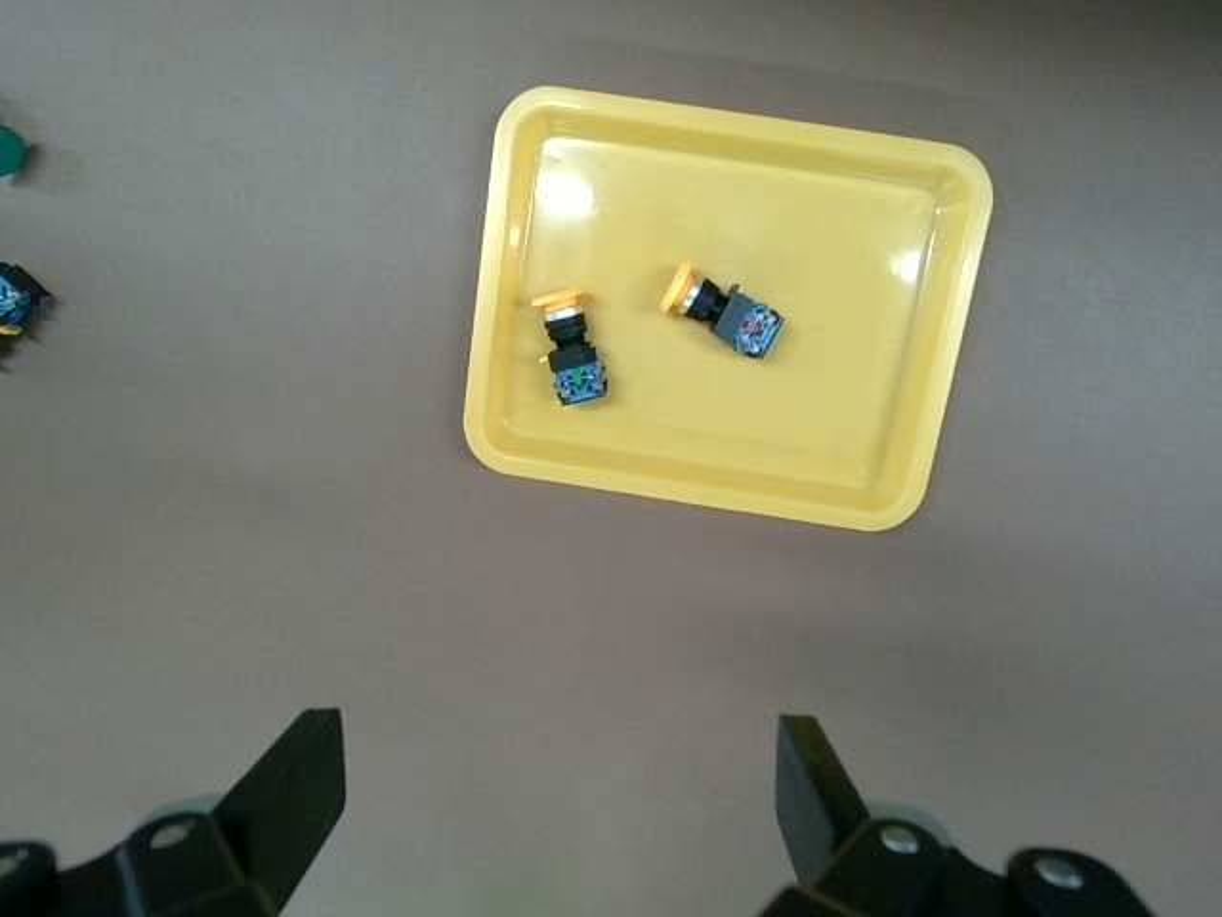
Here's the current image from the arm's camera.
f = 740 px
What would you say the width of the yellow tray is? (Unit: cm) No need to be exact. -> Roughly 33 cm
